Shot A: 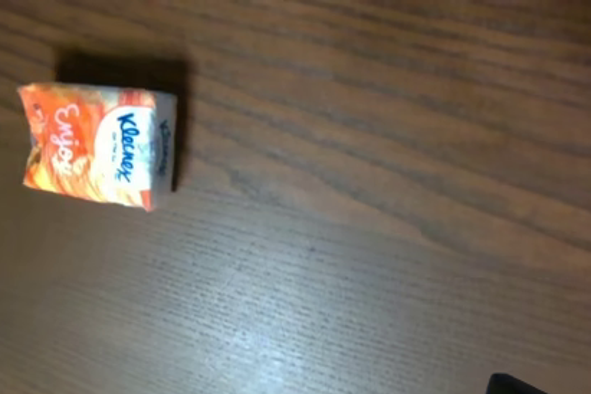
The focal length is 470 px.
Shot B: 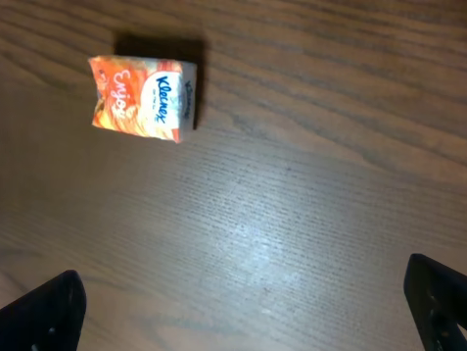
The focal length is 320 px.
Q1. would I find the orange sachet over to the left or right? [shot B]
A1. left

